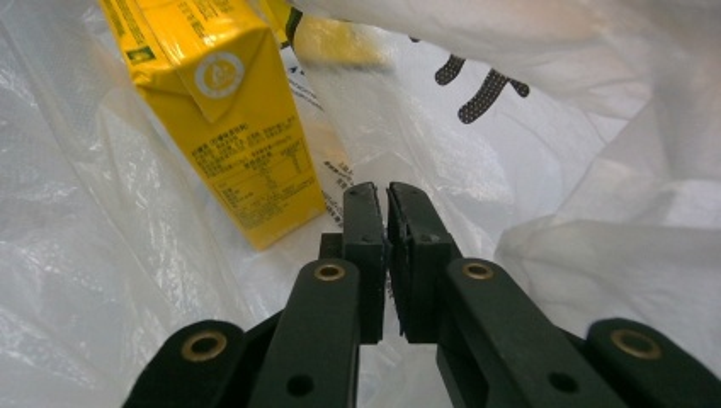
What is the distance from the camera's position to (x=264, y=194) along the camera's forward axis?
0.501 feet

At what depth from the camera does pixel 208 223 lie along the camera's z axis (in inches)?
7.64

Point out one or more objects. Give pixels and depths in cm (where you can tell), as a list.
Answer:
- bag [596, 211]
- carton [228, 109]: 11.7 cm

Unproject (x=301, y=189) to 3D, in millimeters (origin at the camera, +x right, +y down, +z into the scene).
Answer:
(-26, -6, 165)

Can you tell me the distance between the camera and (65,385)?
155 millimetres

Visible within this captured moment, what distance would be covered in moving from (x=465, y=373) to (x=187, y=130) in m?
0.101

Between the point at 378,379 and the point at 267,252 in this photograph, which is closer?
the point at 378,379

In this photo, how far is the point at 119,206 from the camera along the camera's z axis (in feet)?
0.671

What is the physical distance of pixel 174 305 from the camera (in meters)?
0.171

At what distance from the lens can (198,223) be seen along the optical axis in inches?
7.65

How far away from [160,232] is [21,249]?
77 millimetres

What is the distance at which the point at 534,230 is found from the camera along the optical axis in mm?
172

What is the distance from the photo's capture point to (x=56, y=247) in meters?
0.194

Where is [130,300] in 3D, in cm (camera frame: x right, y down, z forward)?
(-10.9, 4.6, 17.4)

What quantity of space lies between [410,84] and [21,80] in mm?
275

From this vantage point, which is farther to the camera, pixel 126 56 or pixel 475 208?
pixel 475 208

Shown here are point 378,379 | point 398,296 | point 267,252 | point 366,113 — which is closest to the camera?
point 398,296

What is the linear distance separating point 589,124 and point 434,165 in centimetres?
9.4
